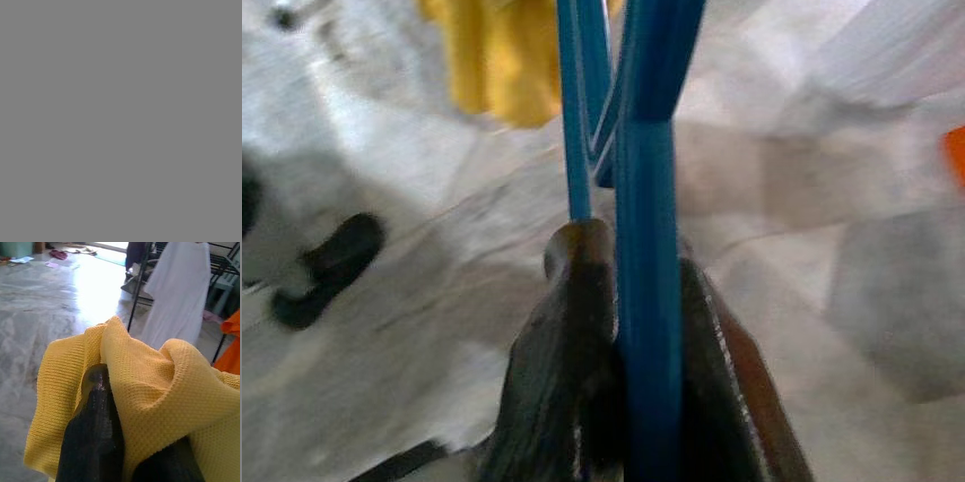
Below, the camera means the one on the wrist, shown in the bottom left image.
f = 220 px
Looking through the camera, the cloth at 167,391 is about six centimetres away.
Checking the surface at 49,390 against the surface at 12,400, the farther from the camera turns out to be the surface at 12,400.
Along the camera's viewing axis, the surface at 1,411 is eighty-nine centimetres out.
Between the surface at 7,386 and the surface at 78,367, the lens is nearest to the surface at 78,367.
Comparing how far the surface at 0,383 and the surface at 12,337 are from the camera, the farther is the surface at 12,337.
